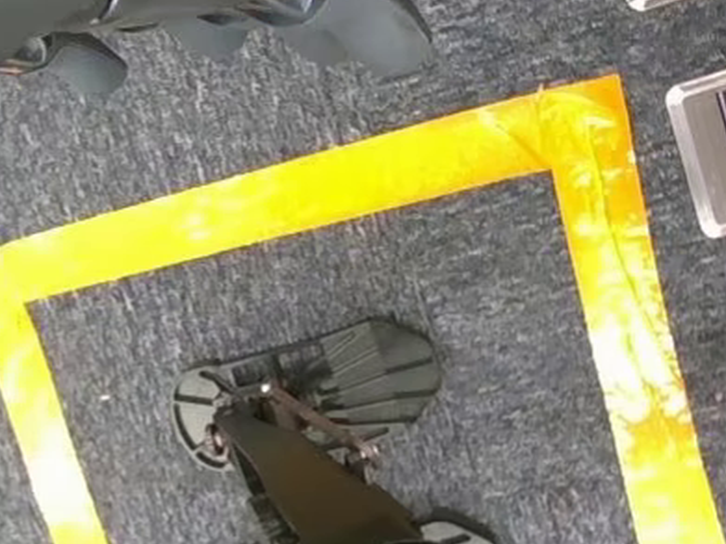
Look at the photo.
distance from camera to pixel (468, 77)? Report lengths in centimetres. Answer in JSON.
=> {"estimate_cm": 26.5}
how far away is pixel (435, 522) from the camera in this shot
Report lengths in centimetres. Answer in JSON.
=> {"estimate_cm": 28.4}
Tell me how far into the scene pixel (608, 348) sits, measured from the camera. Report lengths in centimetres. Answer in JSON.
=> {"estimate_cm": 27.6}
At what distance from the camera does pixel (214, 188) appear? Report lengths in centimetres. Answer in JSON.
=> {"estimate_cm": 27.4}
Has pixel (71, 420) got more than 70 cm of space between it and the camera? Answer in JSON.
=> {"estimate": false}
